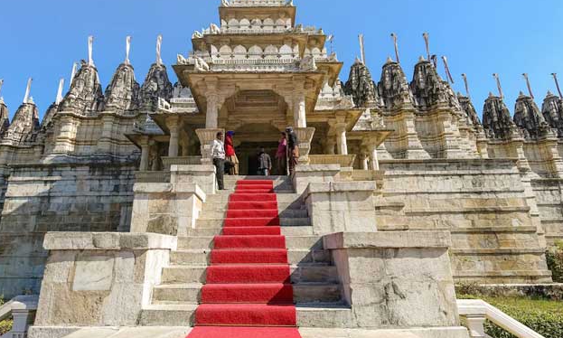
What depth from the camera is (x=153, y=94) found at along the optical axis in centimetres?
2720

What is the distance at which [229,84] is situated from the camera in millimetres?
13361

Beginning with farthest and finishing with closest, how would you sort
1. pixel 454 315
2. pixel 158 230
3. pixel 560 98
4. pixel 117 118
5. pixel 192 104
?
pixel 560 98, pixel 117 118, pixel 192 104, pixel 158 230, pixel 454 315

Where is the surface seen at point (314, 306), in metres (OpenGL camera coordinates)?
(0.45, -1.90, -4.51)

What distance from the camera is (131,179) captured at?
1712 centimetres

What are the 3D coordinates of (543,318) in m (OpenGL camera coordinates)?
(5.93, -3.39, -7.73)

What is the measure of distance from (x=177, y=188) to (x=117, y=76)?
2526 cm

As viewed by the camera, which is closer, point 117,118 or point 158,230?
point 158,230

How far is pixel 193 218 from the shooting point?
7.30m

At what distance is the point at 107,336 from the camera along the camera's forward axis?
3.66 metres

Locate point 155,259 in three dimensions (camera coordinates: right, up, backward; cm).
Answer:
(-196, -141, -490)

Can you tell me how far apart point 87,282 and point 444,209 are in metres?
17.4

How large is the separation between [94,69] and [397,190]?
28.1 m

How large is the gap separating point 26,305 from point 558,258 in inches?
856

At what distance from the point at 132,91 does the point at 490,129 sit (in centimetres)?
3666

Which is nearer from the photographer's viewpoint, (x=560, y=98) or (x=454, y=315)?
(x=454, y=315)

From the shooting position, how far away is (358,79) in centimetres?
2840

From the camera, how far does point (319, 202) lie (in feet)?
24.0

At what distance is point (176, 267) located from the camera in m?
5.38

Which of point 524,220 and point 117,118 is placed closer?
point 524,220

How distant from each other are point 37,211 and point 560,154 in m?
43.5

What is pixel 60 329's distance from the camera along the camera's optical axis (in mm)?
3946

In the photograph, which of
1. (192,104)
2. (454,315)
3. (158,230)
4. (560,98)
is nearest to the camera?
(454,315)
